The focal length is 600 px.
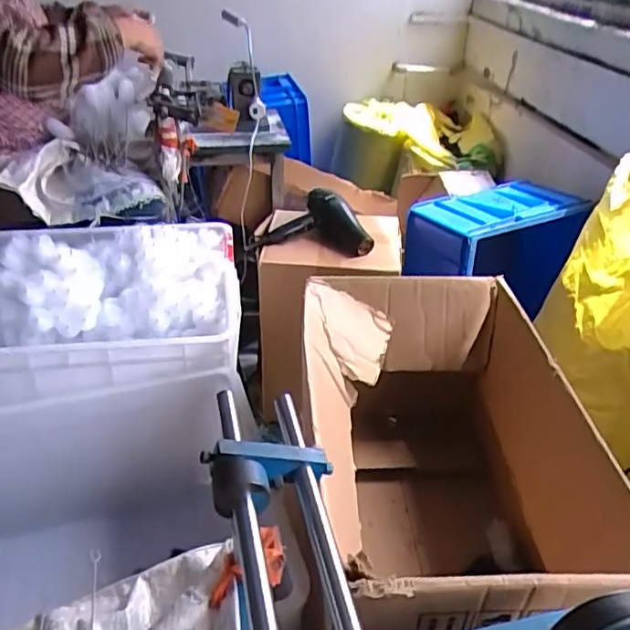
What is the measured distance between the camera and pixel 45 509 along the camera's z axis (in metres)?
0.945

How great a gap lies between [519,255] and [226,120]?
0.712 metres

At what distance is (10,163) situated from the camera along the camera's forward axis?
1238mm

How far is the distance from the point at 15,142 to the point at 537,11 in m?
1.489

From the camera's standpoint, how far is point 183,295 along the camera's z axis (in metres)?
1.051

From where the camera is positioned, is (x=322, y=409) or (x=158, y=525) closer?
(x=322, y=409)

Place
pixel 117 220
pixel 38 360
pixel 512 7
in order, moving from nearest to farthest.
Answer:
pixel 38 360 < pixel 117 220 < pixel 512 7

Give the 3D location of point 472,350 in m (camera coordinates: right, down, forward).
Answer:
(0.252, 0.056, 0.962)

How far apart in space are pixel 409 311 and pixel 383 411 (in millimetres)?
209

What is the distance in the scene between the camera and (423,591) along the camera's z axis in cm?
51.3

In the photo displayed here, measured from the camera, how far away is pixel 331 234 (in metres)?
1.380

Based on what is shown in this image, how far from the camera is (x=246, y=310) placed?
174.2 centimetres

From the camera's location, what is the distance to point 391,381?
101.1cm

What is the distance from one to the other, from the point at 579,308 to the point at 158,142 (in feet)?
3.072

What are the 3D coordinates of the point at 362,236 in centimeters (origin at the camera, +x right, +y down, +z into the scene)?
(10.7, -17.6, 133.8)

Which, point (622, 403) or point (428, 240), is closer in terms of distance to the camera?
point (622, 403)

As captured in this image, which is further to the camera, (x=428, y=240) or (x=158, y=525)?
(x=428, y=240)

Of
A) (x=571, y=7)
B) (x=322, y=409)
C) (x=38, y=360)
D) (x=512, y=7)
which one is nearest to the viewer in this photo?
(x=322, y=409)

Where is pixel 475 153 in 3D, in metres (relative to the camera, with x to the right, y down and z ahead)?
(0.530, -0.533, 1.988)

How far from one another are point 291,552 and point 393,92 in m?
2.108

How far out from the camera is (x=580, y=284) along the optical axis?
103.2 centimetres

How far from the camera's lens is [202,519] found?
3.199 feet

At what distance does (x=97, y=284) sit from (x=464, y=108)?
1.921 m
